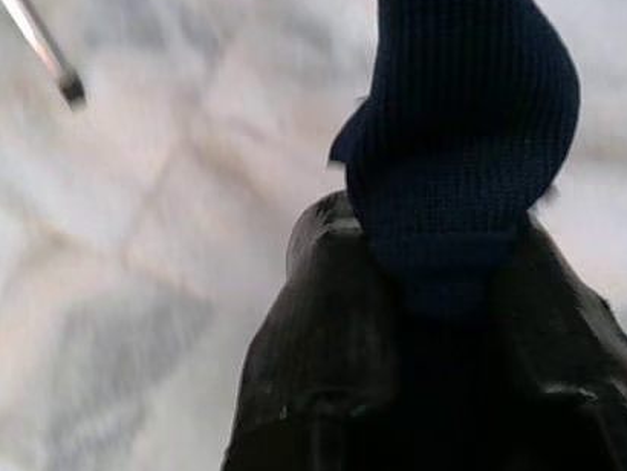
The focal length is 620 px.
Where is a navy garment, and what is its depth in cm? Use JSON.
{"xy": [458, 141], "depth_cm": 6.5}
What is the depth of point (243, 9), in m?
0.802
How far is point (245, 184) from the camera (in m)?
0.737
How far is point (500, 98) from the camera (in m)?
0.062
